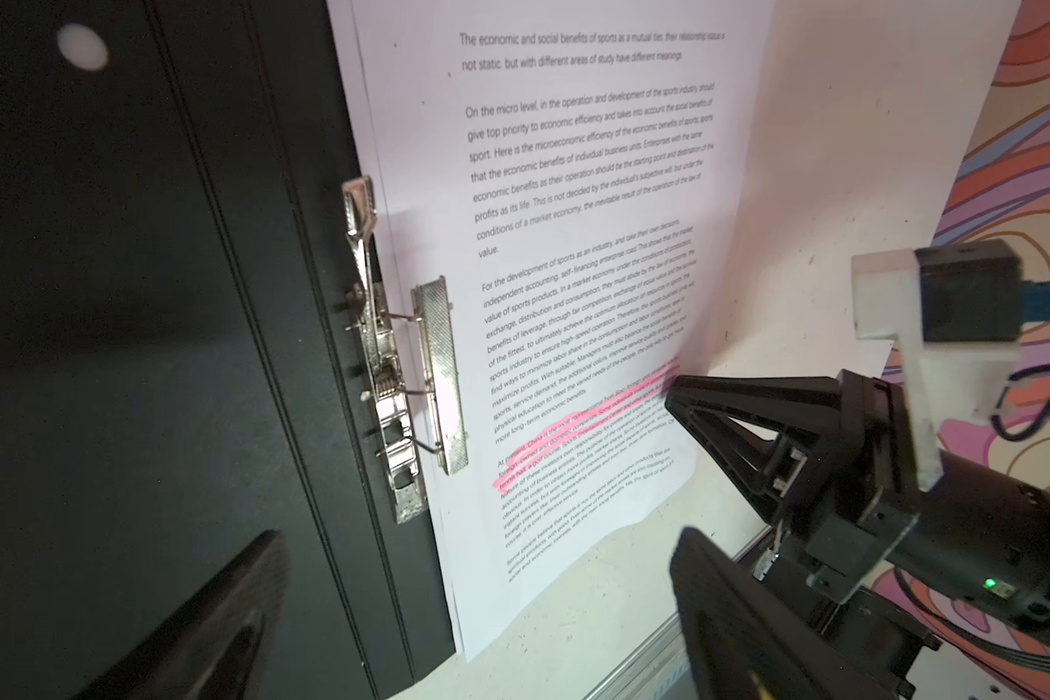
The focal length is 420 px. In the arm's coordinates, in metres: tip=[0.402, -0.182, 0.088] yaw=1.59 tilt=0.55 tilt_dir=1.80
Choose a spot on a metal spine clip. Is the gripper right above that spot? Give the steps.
Metal spine clip: at (440, 376)
Spot straight below the gripper: (362, 406)
Offset right in the image ≈ 0.028 m
Offset up in the image ≈ 0.007 m
Image right, in the arm's axes = (cos(yaw), sin(yaw)) = (cos(1.59), sin(1.59)) = (-0.019, 1.000)
Image up, in the arm's axes = (-sin(yaw), cos(yaw)) = (-1.000, -0.019)
Move = offset right · image right + offset up · image up = 0.028 · (-0.019, 1.000) + 0.007 · (-1.000, -0.019) = (-0.008, 0.028) m
New position = tip + move = (0.402, -0.182) + (-0.008, 0.028) = (0.394, -0.154) m
Length of the move = √((-0.008)² + 0.028²) = 0.029 m
Lined up (within 0.02 m)? 0.029 ≥ 0.02, so no
